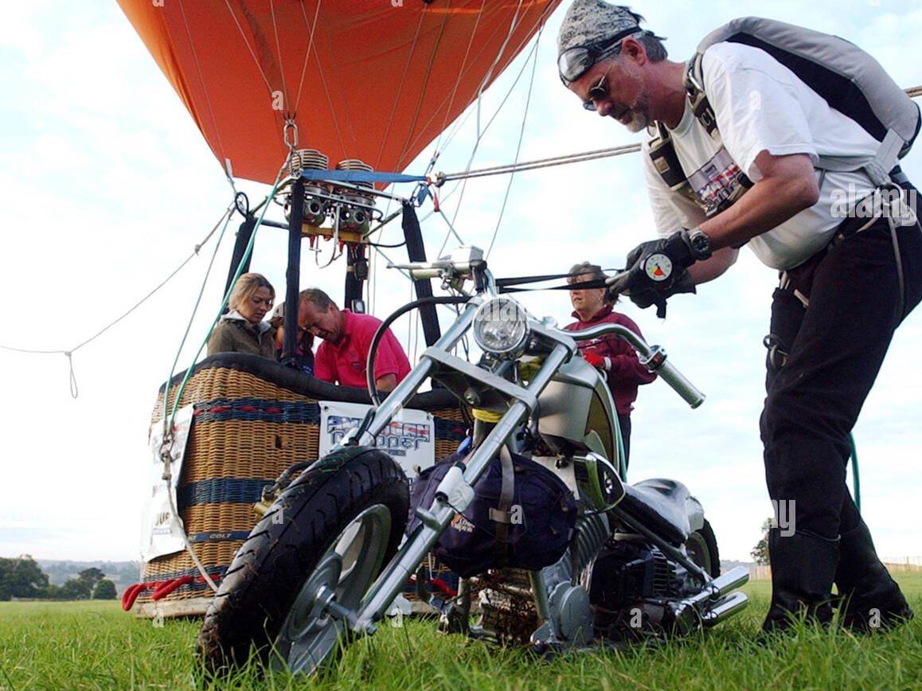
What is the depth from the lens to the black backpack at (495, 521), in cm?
171.3
